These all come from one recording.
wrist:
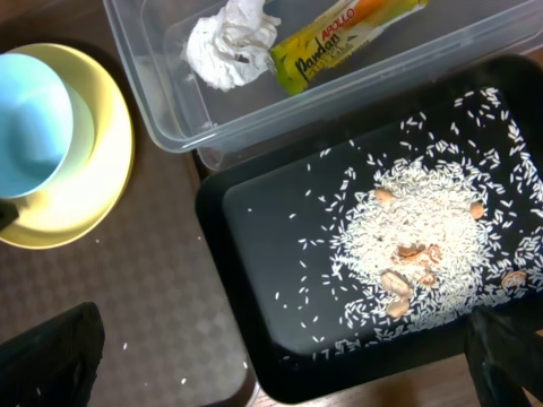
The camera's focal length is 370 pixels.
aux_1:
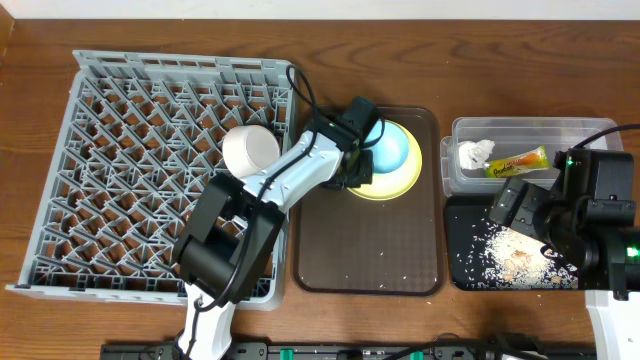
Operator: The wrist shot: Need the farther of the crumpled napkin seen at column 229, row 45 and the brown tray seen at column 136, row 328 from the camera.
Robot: The brown tray is the farther one.
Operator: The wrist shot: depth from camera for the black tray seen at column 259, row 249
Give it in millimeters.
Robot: Its depth is about 318 mm.
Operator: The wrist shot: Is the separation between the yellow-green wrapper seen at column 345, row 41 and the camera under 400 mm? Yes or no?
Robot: yes
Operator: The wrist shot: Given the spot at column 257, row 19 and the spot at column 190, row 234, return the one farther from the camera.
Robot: the spot at column 190, row 234
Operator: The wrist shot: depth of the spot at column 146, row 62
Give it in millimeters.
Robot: Its depth is about 246 mm.
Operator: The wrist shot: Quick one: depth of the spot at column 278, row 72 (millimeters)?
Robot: 297 mm, roughly.
